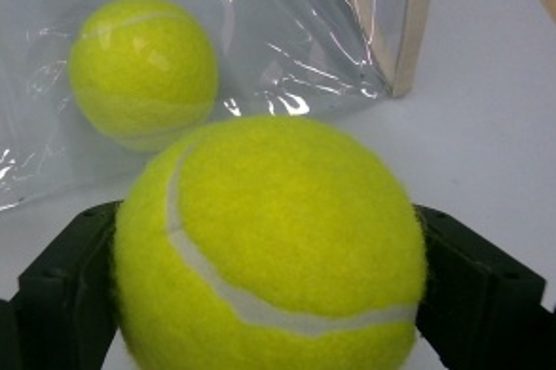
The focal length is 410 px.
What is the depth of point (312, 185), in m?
0.073
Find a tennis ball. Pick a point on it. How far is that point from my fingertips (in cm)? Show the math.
Where the fingertips would meet: pixel (257, 228), depth ≈ 11.2 cm
Tennis ball: pixel (272, 266), depth ≈ 6.6 cm
Forward = object depth - fingertip depth = 6.6 - 11.2 = -4.6 cm
Right of the fingertips ≈ -0.1 cm
Down from the fingertips ≈ 0.3 cm
Total distance = √(forward² + right² + down²) = √((-4.6)² + (-0.1)² + 0.3²) = 4.6 cm
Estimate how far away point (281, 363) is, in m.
0.064
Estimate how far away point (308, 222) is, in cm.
6.8
